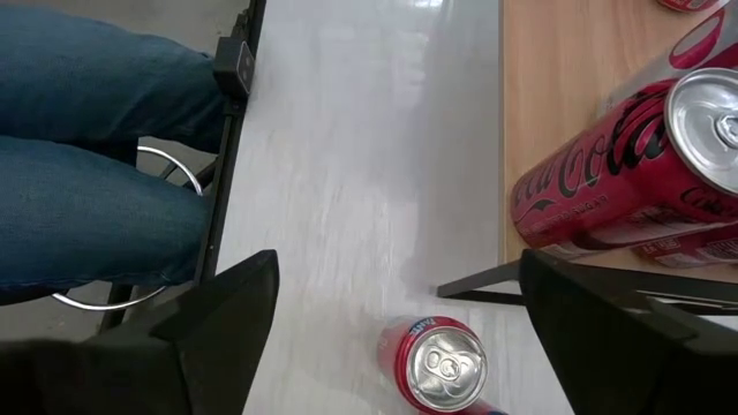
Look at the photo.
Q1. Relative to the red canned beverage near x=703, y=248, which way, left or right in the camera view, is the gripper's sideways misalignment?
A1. left

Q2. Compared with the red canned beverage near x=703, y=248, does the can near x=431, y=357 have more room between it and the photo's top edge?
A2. yes

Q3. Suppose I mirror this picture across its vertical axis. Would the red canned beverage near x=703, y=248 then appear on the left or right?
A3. left

